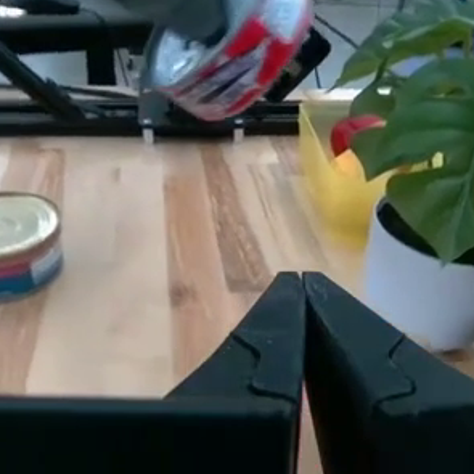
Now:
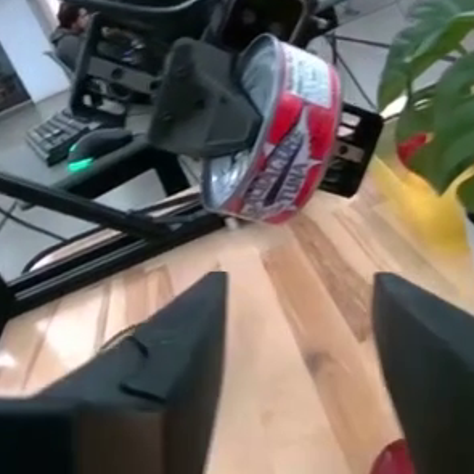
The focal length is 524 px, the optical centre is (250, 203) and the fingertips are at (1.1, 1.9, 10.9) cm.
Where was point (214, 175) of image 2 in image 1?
[163, 49]
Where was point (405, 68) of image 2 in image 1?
[382, 52]
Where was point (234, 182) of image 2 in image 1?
[178, 71]
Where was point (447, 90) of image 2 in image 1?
[416, 85]
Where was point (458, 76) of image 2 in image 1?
[433, 75]
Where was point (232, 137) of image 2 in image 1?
[194, 24]
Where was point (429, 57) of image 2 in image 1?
[408, 50]
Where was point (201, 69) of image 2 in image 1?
out of view
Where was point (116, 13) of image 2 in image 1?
out of view
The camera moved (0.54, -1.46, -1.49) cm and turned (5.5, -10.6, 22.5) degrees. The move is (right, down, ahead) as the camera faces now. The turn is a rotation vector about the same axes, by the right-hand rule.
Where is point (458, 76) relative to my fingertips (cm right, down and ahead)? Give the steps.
Match in image 1: (433, 75)
Lens distortion: small
Corrected for the turn = (433, 75) rotated by (-5.5, 10.6, -22.5) degrees = (483, 36)
Parallax in y = 36 - 76 = -40 px
Pixels from centre = 36 - 203 = -167 px
Depth = (focal length * move down - pixels from centre * move ahead) / parallax = (524 * (-1.46) - (-167) * (-1.49)) / (-40) = (-765.04 - 248.83) / (-40) = -1013.87 / (-40) = 25.3 cm
Right of the camera = (x - centre x) * depth / focal length = (458 - 250) * 25.3 / 524 = 10.0 cm
Down from the camera = (y - centre y) * depth / focal length = (76 - 203) * 25.3 / 524 = -6.1 cm
Offset = (right, down, depth) - fingertips = (10.0, -6.1, 25.3) - (1.1, 1.9, 10.9) = (8.9, -8.0, 14.4) cm
Between the fingers? no
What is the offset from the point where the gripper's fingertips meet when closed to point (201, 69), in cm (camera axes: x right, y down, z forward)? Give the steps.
Match in image 1: out of view, so can't triangulate
Depth ~ 26.4 cm
Right of the camera = (x - centre x) * depth / focal length = (201 - 250) * 26.4 / 524 = -2.5 cm
Down from the camera = (y - centre y) * depth / focal length = (69 - 203) * 26.4 / 524 = -6.8 cm
Offset = (right, down, depth) - fingertips = (-2.5, -6.8, 26.4) - (1.1, 1.9, 10.9) = (-3.6, -8.7, 15.5) cm
Between the fingers? no
